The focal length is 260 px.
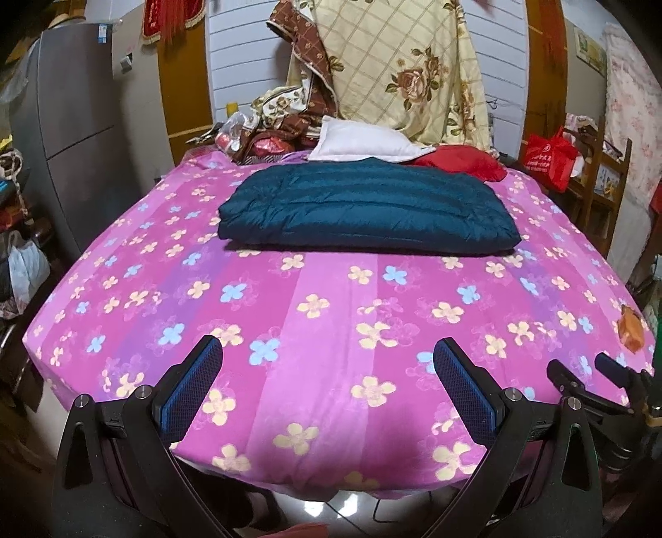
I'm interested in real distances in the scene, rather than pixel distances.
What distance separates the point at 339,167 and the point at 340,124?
1.883 feet

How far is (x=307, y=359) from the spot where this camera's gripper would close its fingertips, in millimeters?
149

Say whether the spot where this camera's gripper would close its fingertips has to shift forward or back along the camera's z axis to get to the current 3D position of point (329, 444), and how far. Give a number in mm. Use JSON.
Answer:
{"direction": "forward", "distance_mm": 61}

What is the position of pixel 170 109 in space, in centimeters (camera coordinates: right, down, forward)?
(-90.5, -92.4, 104.3)

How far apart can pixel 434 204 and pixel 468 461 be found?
1.220 ft

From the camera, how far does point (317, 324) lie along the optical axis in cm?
30.2

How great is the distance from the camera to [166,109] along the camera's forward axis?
3.408ft

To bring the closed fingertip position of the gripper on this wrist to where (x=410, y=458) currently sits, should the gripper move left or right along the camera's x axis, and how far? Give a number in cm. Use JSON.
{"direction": "right", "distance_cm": 7.4}

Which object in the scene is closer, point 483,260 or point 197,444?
point 197,444

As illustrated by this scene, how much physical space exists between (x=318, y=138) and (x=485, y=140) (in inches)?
28.80

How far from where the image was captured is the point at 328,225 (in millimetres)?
378

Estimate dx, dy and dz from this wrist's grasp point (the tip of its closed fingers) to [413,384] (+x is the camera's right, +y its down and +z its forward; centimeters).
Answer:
(8.8, 8.3, 10.4)

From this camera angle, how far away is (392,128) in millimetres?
982

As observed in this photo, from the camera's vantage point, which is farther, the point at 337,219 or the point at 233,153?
the point at 233,153

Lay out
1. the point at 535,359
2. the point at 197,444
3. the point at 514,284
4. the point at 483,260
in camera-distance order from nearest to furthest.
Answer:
the point at 197,444, the point at 535,359, the point at 514,284, the point at 483,260

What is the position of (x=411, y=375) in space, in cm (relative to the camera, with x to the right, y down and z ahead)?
(8.8, 11.1, 24.3)

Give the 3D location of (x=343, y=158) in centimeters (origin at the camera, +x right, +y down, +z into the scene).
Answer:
(4.9, -36.0, 76.8)

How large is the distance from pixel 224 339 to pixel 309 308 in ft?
0.38

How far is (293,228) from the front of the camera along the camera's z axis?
0.38 metres

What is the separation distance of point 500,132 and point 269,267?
1.45 metres

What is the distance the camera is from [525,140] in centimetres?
99.7

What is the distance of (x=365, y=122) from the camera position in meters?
1.02

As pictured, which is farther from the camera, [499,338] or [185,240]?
[185,240]

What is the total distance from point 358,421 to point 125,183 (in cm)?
176.3

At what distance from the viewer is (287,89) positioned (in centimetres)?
93.2

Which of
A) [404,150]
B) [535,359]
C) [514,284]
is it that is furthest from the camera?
[404,150]

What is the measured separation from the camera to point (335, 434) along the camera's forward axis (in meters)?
0.20
